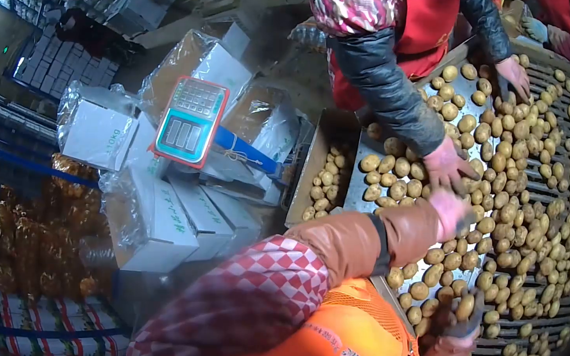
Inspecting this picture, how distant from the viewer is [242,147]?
932 mm

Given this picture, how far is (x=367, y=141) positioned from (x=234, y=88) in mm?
650

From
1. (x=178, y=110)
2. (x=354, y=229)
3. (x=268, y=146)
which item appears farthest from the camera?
(x=268, y=146)

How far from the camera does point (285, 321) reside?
0.559 feet

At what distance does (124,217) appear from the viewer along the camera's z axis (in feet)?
3.07

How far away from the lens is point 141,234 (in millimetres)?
726

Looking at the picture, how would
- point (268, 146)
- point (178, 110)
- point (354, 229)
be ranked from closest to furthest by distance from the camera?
1. point (354, 229)
2. point (178, 110)
3. point (268, 146)

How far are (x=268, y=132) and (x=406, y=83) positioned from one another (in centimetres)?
67.2

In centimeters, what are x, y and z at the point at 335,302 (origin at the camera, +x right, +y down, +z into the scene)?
(7.2, 16.8, 28.9)

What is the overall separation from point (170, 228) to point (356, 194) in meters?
0.70

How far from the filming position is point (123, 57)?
2443mm

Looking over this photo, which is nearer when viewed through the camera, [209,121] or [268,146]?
[209,121]

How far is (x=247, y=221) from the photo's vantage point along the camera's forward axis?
1424 millimetres

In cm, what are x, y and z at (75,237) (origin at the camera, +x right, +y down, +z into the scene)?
(-162.2, 53.9, 132.8)

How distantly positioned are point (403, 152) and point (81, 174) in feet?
6.91

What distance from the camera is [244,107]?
1.15 meters

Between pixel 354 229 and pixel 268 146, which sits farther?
pixel 268 146

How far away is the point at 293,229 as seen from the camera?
0.33 m

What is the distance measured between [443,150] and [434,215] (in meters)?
0.20

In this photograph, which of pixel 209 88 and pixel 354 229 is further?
pixel 209 88

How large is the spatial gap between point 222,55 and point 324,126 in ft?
1.62

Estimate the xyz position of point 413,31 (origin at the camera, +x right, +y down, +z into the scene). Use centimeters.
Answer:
(26.4, -27.2, 35.7)

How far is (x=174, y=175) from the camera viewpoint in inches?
46.44
